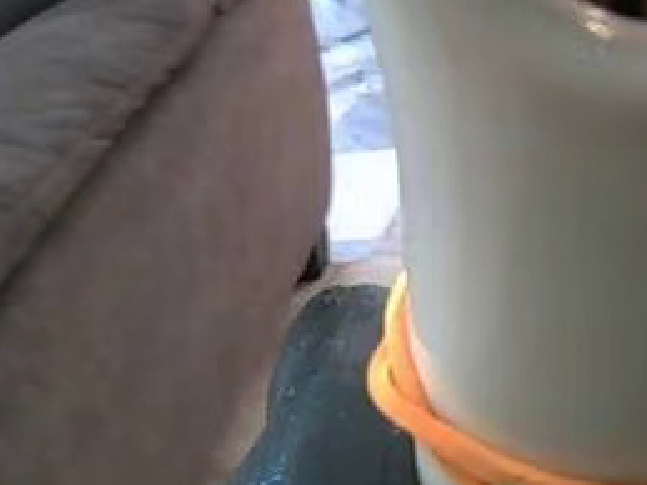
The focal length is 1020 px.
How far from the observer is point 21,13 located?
1.024 meters

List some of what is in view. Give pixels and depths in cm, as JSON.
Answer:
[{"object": "cream broom handle", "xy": [595, 218], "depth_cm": 6.0}]

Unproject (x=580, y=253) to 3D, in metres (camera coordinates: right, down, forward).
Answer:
(0.016, 0.001, 0.061)

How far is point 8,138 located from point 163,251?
16.7 cm

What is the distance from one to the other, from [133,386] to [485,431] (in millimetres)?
884

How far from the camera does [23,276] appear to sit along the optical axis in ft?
2.727

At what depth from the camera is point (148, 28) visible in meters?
0.976

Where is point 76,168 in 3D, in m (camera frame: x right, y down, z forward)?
(-0.201, -0.061, 0.878)

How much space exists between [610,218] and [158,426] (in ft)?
3.018

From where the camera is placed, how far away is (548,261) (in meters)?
0.062

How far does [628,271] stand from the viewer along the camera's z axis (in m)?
0.061

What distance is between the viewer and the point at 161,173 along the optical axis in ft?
3.132

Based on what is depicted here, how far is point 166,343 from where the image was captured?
0.960 meters

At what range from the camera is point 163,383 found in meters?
0.956
